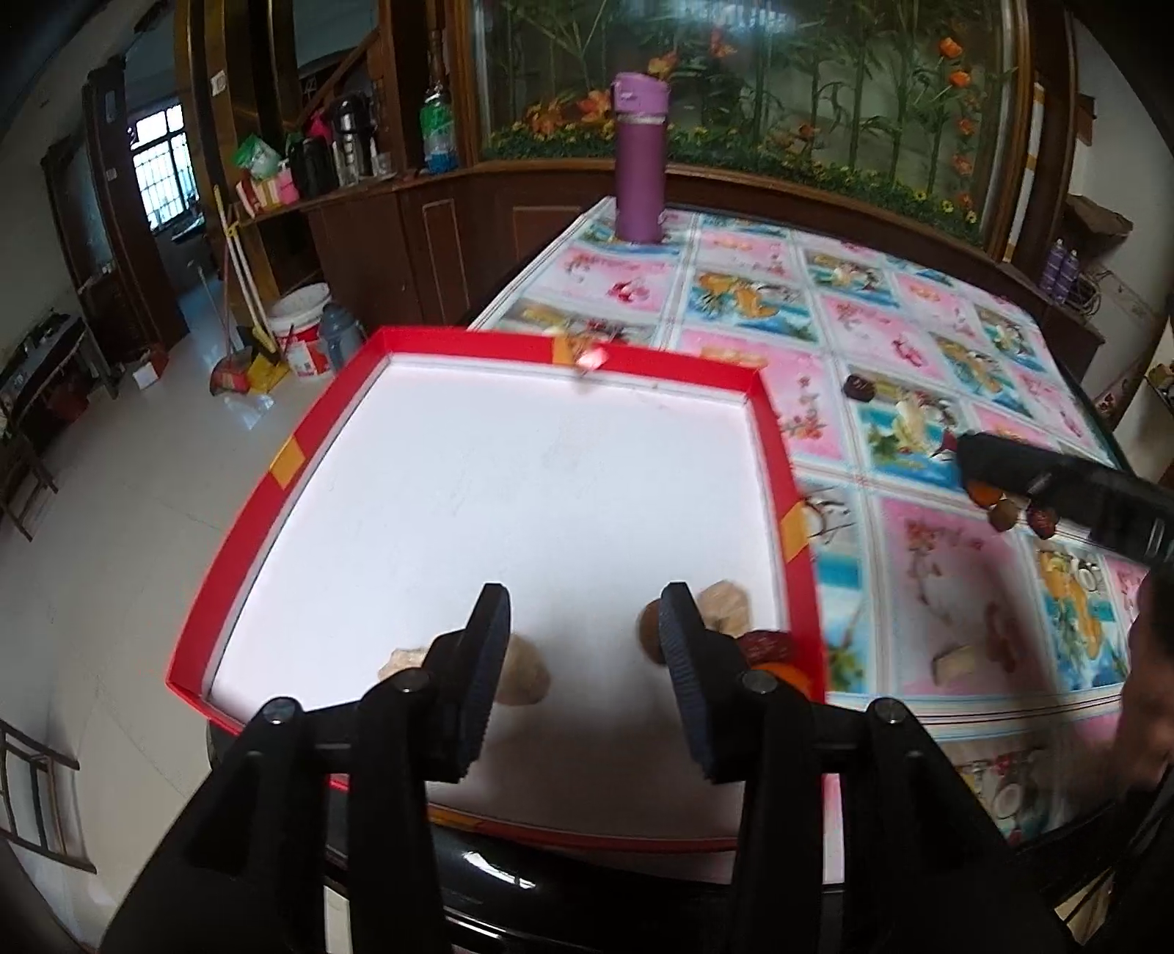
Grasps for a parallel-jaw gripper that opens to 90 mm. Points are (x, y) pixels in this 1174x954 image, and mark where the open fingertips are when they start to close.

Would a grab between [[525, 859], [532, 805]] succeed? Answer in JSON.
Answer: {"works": true}

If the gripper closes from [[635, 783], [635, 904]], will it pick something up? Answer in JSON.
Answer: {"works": true}

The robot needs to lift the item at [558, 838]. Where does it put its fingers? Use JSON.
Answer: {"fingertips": [[585, 875], [594, 806]]}

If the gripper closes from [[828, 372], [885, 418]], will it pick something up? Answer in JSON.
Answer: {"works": true}

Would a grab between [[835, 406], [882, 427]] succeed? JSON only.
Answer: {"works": false, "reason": "misses"}

